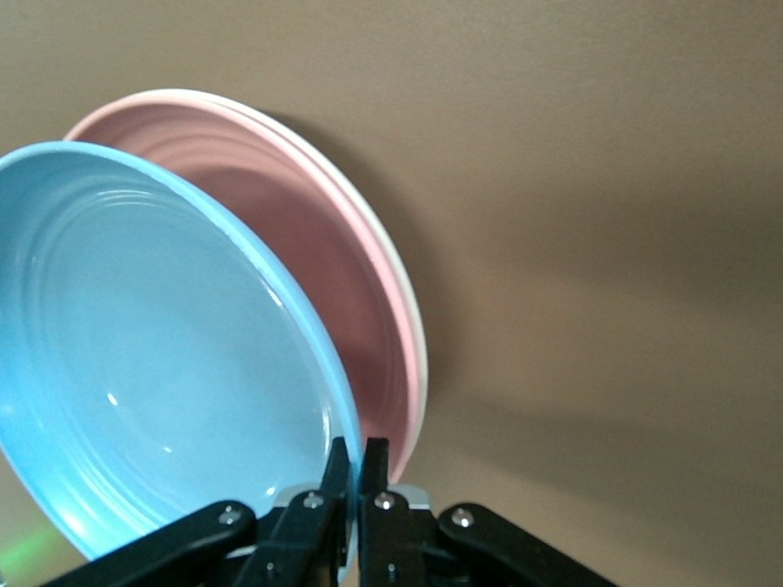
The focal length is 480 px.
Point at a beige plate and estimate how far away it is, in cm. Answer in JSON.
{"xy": [415, 321], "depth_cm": 17.1}
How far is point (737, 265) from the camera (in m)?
0.14
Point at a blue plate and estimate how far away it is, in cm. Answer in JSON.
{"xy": [160, 368], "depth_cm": 19.7}
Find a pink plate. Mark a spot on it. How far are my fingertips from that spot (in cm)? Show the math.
Where the fingertips would meet: pixel (363, 467), depth ≈ 16.4 cm
Pink plate: pixel (332, 270), depth ≈ 18.4 cm
Forward = object depth − fingertip depth = 18.4 − 16.4 = 2.0 cm
Right of the fingertips ≈ -1.3 cm
Down from the fingertips ≈ -6.9 cm
Straight-line distance = √(forward² + right² + down²) = √(2.0² + (-1.3)² + (-6.9)²) = 7.3 cm
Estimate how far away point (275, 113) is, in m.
0.18
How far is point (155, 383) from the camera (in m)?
0.20
